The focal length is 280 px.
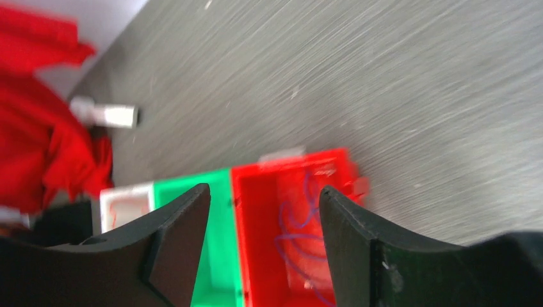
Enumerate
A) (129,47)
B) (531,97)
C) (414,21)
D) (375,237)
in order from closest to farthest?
(375,237) → (531,97) → (414,21) → (129,47)

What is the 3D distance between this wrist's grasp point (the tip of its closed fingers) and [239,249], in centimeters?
14.4

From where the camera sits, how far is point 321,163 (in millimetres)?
237

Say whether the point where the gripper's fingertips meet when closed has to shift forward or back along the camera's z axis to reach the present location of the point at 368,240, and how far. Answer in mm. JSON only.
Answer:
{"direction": "back", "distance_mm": 72}

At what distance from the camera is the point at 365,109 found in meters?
0.292

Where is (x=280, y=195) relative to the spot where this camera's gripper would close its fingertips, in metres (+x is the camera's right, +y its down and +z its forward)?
(0.018, 0.028, 0.186)

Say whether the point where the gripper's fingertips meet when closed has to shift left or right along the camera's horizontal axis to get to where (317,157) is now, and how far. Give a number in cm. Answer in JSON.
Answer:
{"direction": "right", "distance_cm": 4.5}

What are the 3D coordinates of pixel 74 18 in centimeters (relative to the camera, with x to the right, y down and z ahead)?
(-34.8, -24.9, 49.1)

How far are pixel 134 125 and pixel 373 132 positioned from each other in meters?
0.391

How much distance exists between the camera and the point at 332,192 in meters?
0.127

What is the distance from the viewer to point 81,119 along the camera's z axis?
21.15 inches

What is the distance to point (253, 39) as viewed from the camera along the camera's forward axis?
0.369m

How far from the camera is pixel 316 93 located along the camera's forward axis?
32.1 cm

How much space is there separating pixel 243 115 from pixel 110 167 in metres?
0.308

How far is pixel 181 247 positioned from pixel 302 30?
30.6 centimetres

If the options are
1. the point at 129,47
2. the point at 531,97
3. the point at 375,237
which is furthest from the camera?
the point at 129,47

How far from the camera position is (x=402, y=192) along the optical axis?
0.890 ft

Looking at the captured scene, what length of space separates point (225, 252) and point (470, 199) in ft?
0.942

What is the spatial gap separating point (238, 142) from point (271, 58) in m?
0.117

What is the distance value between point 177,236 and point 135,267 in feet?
0.101

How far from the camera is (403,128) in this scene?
0.897 feet

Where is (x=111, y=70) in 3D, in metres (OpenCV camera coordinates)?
(-0.306, -0.170, 0.537)

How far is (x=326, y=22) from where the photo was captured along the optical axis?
1.043ft

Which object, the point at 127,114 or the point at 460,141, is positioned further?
the point at 127,114

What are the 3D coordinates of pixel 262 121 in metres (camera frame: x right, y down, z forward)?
(-0.008, -0.046, 0.357)

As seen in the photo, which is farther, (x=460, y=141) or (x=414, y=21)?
(x=414, y=21)

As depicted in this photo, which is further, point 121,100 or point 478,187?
point 121,100
